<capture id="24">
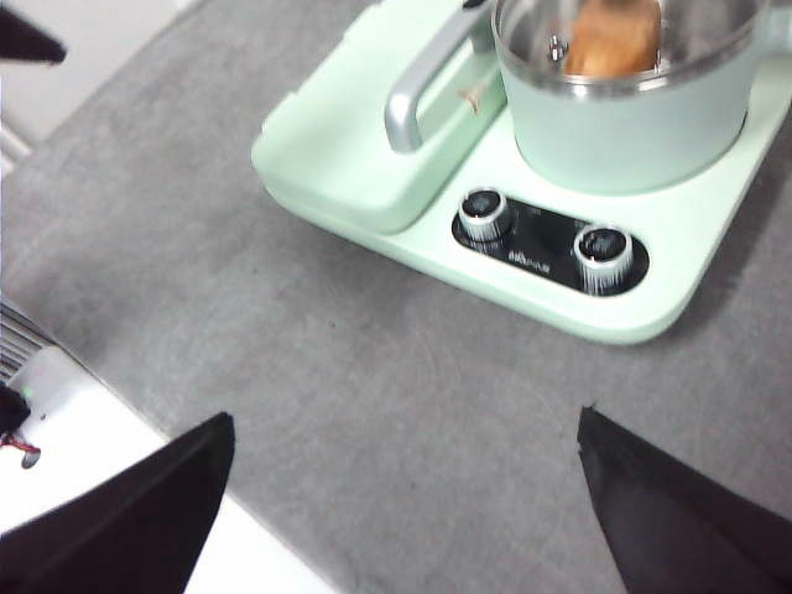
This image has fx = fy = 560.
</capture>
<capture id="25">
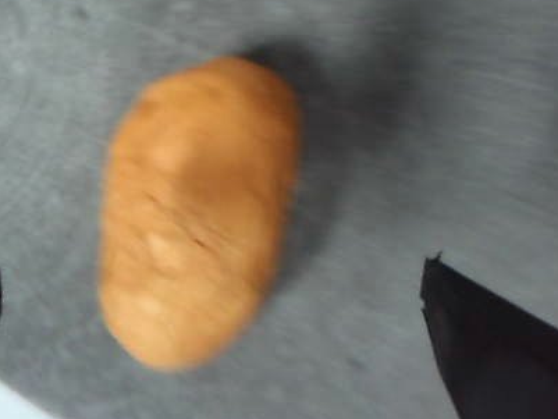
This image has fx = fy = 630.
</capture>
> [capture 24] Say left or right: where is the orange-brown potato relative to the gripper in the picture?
right
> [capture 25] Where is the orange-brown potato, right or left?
left
